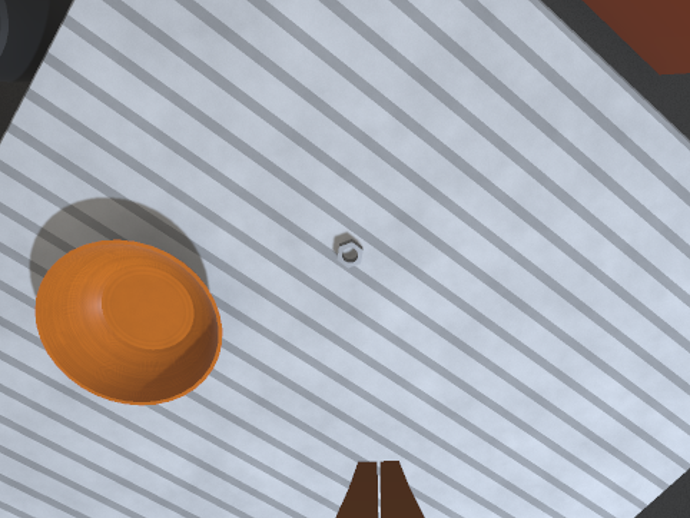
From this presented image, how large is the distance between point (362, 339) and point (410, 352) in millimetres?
44

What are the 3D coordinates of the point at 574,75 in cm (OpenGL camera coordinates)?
(17.1, 13.6, -37.4)

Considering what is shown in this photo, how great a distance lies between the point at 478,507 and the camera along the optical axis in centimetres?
49.8

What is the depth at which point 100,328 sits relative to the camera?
0.440 meters

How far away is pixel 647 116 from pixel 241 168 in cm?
31.4

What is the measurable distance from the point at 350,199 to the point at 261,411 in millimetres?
211

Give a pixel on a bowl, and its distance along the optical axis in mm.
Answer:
[128,322], 442 mm

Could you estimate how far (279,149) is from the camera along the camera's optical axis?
15.68 inches

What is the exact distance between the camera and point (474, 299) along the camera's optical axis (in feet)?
1.413

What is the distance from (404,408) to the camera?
0.465 metres

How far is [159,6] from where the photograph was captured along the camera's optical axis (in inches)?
14.63

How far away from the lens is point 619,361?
444 mm

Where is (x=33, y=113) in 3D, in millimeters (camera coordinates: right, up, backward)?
(-226, 105, -397)

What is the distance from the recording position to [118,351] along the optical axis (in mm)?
444

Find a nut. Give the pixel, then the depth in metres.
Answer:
[350,261], 0.418 metres

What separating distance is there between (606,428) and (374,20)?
412 mm
